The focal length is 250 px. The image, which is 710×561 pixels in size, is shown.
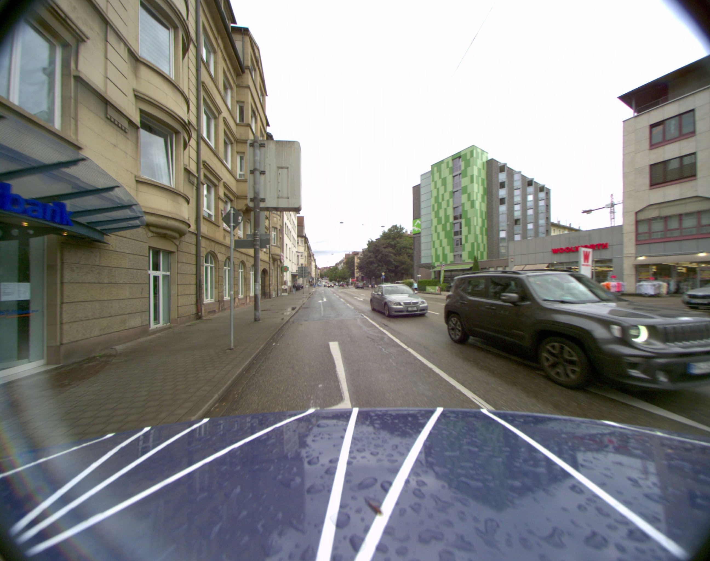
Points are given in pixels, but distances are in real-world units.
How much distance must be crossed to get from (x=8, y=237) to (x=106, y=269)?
81.9 inches

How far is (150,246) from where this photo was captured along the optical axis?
7298 mm

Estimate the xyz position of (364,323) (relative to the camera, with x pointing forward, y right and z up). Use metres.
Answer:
(10.14, 0.32, -1.64)

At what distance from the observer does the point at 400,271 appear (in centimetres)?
7325

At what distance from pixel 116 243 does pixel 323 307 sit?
12.2 meters

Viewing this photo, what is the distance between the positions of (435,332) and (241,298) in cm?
1265

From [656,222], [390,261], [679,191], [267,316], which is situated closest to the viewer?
[267,316]

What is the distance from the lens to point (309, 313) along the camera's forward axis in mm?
14162

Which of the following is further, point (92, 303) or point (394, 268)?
point (394, 268)

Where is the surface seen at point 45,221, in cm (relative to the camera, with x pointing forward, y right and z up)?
(338, -422, 83)

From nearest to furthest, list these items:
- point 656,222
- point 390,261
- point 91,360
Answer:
point 91,360 < point 656,222 < point 390,261

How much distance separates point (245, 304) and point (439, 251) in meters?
35.7

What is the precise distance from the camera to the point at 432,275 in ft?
147

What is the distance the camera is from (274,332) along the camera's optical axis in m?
8.23

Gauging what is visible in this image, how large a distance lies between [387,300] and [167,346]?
769cm

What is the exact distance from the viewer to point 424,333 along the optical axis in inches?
319

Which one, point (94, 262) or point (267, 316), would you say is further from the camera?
point (267, 316)

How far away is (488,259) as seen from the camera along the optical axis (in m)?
40.3

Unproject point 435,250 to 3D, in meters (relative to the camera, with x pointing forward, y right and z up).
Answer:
(44.38, 14.05, 5.90)

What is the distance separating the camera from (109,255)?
5.82 m

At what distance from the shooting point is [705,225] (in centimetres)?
1693

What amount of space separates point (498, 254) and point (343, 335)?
132 ft

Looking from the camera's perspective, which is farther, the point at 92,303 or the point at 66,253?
the point at 92,303
